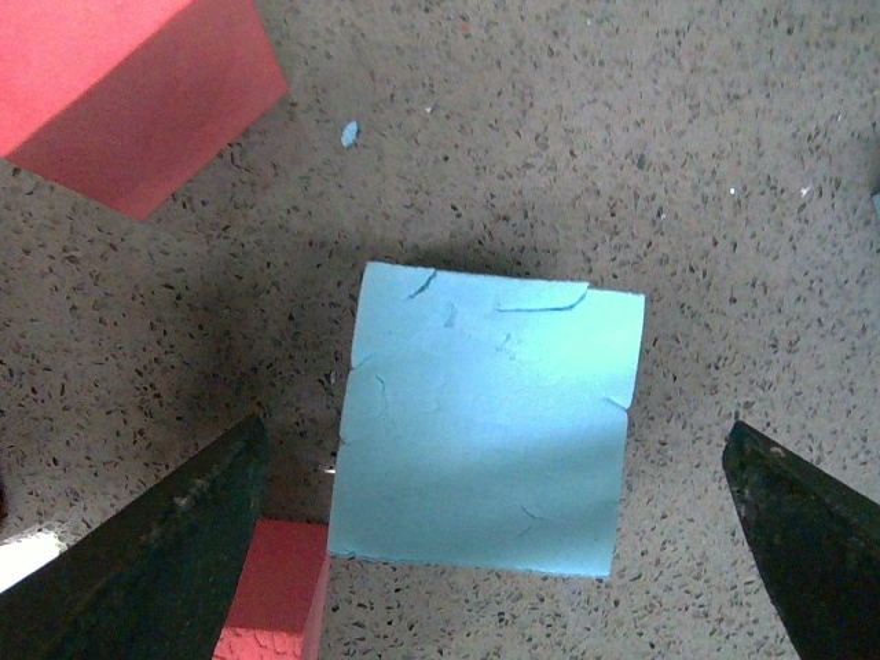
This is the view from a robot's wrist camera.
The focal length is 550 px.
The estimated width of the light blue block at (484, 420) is 57 millimetres.
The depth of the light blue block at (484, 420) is 111 millimetres.
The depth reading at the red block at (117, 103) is 112 millimetres.
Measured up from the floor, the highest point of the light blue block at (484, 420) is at 60 millimetres.
